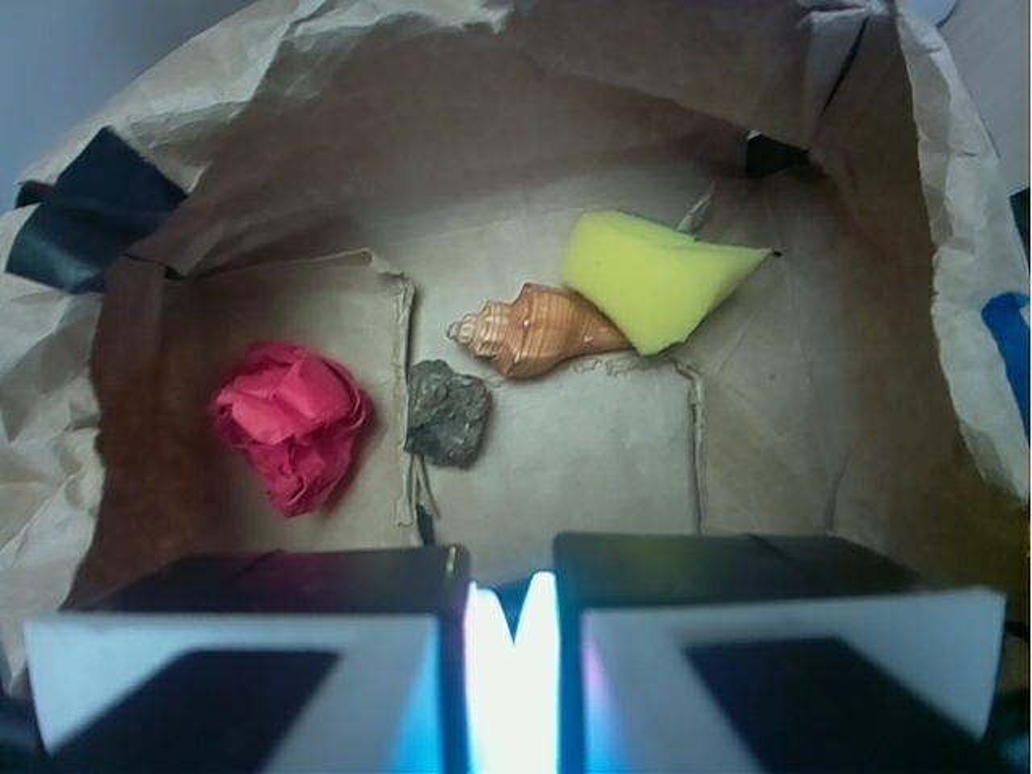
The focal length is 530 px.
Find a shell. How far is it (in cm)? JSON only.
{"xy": [540, 328], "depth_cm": 18.4}
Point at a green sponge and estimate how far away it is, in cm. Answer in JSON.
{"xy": [652, 279], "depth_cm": 17.1}
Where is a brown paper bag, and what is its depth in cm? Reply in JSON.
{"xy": [144, 115], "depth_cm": 11.7}
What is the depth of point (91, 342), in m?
0.122
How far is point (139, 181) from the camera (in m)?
0.121
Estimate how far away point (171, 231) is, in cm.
18.0
